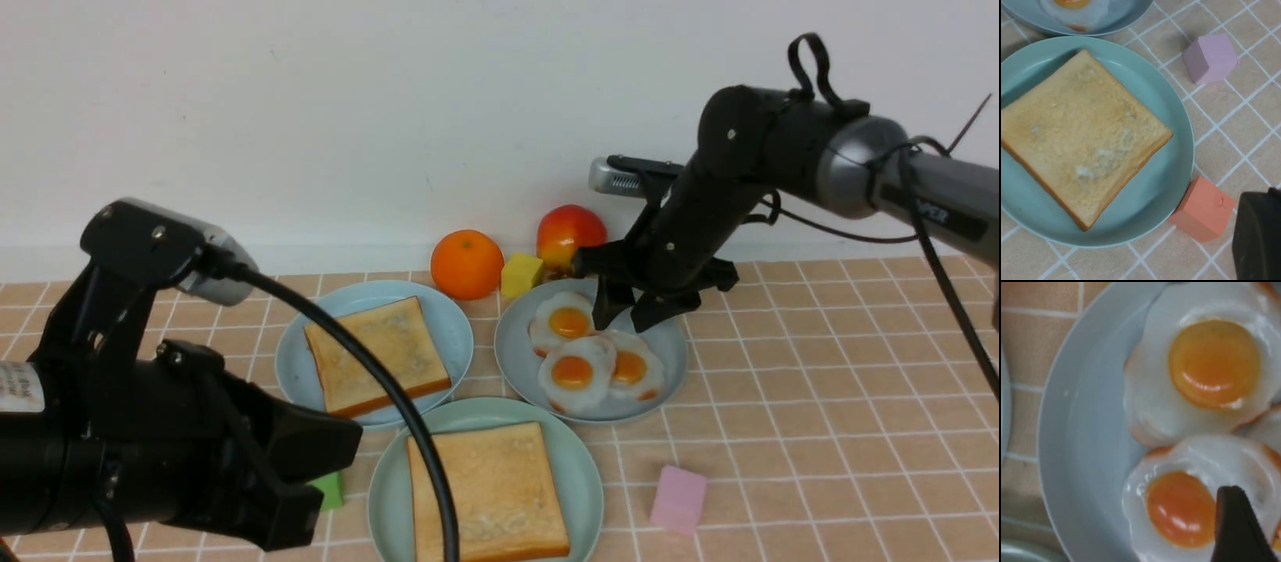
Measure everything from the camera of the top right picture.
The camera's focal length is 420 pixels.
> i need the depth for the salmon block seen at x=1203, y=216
Roughly 32.0 cm.
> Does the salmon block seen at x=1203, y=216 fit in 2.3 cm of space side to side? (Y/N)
N
